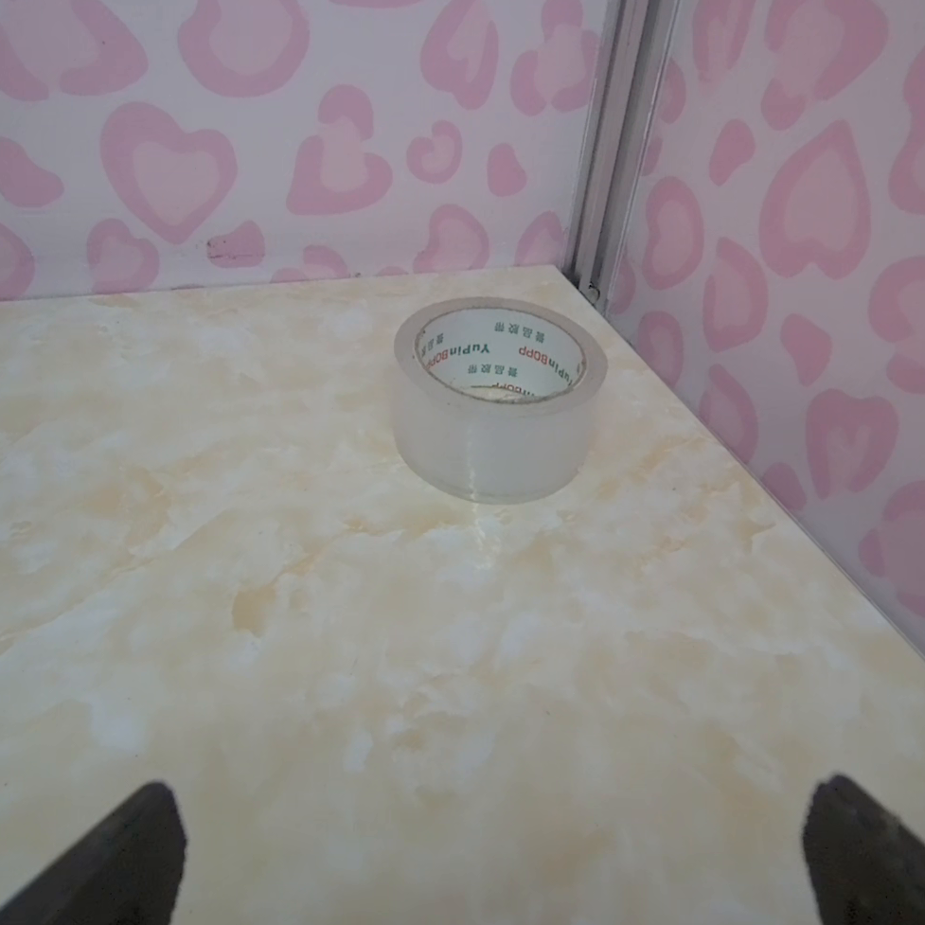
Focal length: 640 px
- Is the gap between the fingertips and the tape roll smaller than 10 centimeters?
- No.
